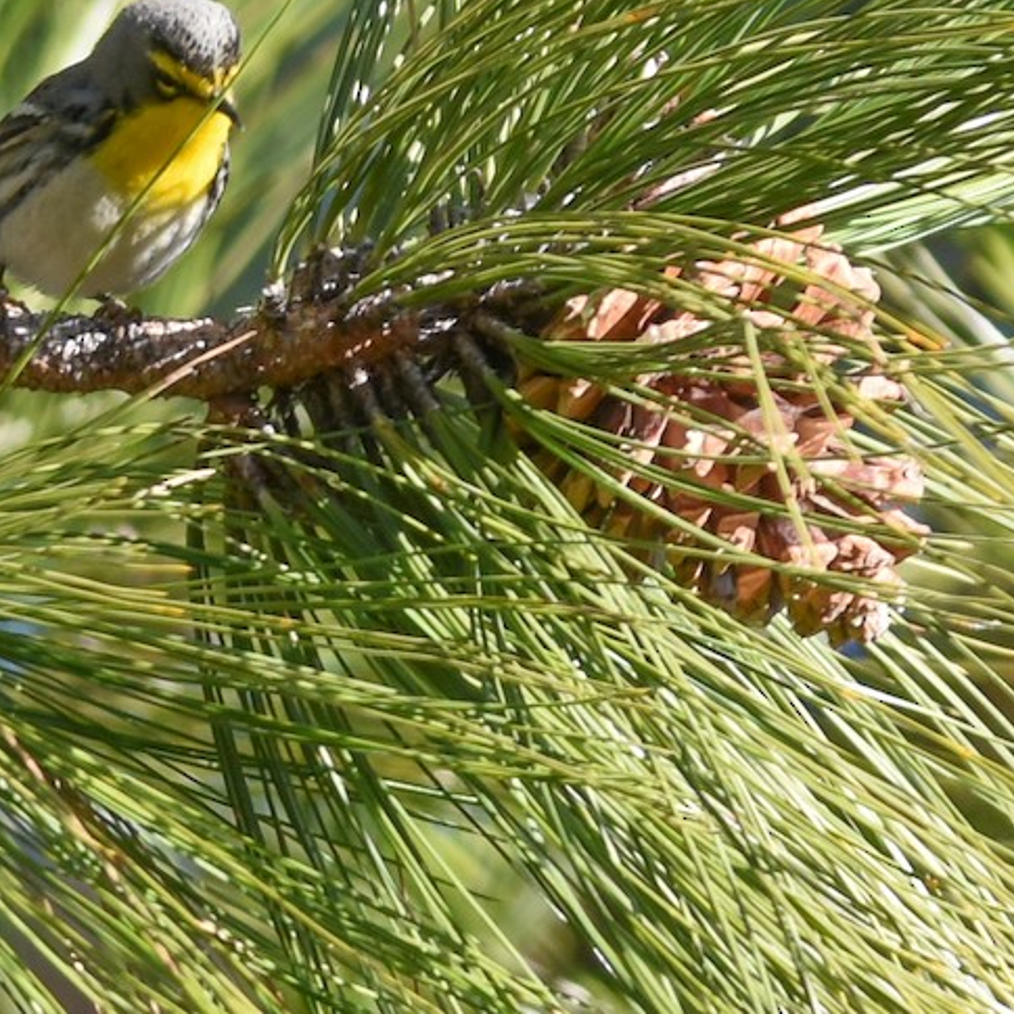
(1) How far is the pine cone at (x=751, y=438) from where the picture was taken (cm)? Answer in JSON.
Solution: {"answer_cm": 69.2}
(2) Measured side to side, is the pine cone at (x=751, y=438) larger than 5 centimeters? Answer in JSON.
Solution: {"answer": true}
